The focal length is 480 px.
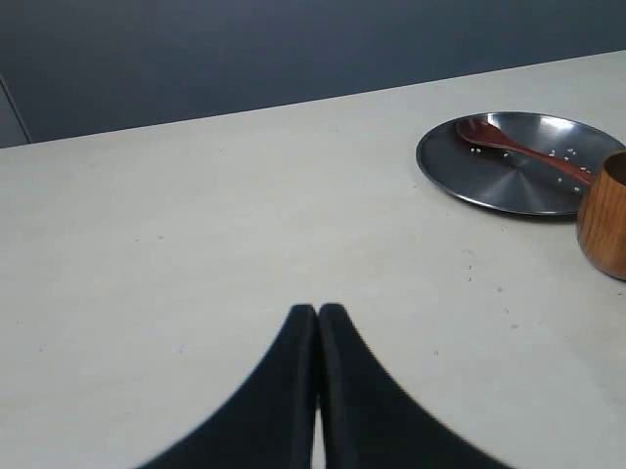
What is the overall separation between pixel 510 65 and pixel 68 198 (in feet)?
2.714

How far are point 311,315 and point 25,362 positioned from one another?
310 millimetres

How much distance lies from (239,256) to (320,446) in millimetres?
314

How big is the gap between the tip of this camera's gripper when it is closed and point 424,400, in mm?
197

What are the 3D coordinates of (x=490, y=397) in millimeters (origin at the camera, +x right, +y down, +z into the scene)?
(105, 109, 286)

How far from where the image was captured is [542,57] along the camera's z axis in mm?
957

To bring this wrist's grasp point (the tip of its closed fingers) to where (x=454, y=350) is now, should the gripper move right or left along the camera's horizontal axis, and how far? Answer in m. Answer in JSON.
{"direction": "right", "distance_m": 0.091}

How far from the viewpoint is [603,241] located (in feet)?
1.106

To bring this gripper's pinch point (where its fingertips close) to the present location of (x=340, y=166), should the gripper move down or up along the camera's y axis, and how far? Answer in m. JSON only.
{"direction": "up", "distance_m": 0.082}

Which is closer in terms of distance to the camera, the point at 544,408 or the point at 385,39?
the point at 544,408

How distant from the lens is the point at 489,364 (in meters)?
0.304

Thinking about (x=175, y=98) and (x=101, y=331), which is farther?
(x=175, y=98)

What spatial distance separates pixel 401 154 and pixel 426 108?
0.424ft

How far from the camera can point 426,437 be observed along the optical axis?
2.56 inches

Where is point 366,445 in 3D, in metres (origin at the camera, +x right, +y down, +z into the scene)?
(0.007, 0.030, 0.063)

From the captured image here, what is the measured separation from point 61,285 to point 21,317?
3.7 centimetres

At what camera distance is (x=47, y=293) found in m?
0.391

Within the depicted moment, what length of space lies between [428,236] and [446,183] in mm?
78

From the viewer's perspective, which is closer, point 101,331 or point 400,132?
point 101,331

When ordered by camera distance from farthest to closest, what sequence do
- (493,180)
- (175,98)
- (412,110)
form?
(175,98) > (412,110) > (493,180)

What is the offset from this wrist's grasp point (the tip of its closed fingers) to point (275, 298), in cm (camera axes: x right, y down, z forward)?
(-2.9, 3.4, 24.6)

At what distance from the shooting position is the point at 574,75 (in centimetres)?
67.7

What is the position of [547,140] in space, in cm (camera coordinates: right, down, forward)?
(25.3, -7.8, 52.2)

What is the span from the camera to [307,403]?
80 mm

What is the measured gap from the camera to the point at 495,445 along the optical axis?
0.263 m

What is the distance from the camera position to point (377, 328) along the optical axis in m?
0.334

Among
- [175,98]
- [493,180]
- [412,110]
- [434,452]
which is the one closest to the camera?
[434,452]
